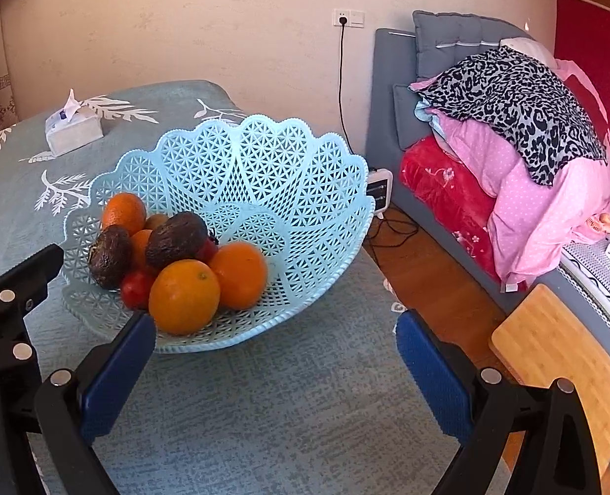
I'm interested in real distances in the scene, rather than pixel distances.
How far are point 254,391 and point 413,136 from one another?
4.745 ft

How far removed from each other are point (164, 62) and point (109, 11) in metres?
0.342

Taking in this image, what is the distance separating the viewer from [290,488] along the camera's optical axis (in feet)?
0.329

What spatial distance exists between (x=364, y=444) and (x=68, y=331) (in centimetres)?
19.4

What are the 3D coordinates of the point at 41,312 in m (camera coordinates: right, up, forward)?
(-0.196, -0.054, 0.161)

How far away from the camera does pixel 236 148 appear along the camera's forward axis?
25.8cm

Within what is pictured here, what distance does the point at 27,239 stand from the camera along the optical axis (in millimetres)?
214

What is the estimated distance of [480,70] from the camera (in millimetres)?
1074

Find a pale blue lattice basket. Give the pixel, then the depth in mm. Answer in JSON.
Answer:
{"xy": [276, 182], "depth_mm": 250}

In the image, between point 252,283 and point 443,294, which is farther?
point 443,294

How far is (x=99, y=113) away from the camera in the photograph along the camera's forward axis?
1.489 ft

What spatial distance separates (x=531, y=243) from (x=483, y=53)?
1.017 meters

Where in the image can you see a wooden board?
(562, 369)

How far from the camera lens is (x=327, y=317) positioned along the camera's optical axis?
0.176m

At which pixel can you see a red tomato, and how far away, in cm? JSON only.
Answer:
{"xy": [137, 290], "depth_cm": 15.7}

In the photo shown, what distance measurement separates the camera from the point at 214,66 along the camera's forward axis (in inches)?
41.76

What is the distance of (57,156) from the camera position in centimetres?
33.7

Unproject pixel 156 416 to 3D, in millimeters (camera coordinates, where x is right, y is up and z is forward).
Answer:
(-73, -88, 124)

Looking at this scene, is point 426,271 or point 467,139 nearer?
point 467,139

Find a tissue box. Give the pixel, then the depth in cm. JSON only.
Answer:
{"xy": [73, 130], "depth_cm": 33.7}

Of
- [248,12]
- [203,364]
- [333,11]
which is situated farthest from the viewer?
[333,11]
